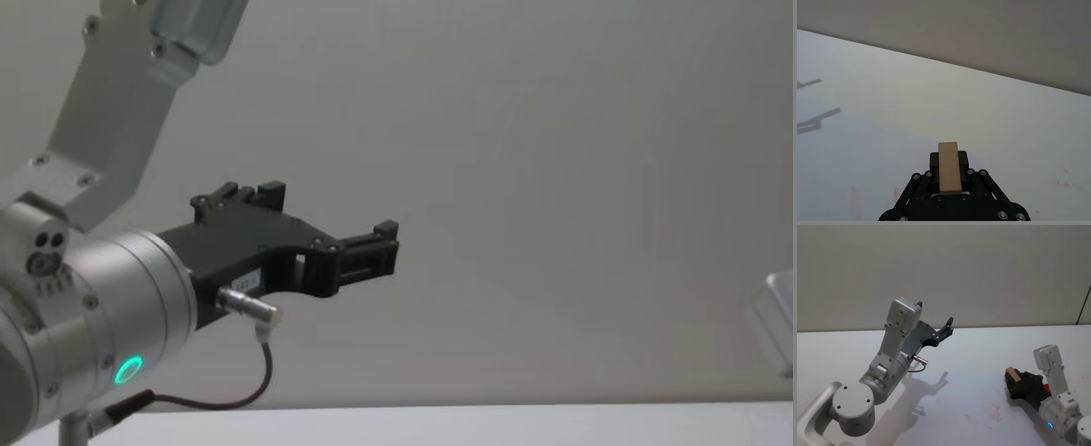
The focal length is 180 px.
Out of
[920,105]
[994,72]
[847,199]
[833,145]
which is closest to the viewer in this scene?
[847,199]

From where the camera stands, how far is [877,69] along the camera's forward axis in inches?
12.44

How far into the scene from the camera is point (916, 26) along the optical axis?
0.324 metres

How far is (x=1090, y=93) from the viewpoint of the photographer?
11.89 inches

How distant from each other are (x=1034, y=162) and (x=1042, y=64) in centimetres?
17.3

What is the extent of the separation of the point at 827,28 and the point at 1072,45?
468 mm

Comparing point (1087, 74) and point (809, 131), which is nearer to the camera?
point (809, 131)

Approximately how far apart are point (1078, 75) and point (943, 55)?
0.757ft

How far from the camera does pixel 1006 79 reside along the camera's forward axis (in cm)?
31.5

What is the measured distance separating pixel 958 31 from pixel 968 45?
2.8 centimetres

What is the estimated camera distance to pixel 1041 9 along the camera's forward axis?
0.814 feet

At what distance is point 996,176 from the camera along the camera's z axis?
18.9 centimetres

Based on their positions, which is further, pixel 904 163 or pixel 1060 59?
pixel 1060 59

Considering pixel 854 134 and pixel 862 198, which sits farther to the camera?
pixel 854 134

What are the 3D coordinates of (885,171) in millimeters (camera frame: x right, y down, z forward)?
(-58, 62, 184)

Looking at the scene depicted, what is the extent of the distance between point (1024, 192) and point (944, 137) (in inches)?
4.00

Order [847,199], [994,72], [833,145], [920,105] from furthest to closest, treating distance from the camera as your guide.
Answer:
[994,72]
[920,105]
[833,145]
[847,199]

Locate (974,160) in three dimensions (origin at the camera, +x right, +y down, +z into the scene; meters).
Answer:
(0.035, 0.055, 0.201)

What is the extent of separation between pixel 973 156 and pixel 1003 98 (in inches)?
4.64

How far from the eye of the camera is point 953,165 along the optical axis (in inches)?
5.81

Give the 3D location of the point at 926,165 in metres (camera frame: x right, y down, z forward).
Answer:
(-0.018, 0.058, 0.193)

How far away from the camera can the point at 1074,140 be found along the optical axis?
0.753 ft

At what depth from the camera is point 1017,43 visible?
0.287m
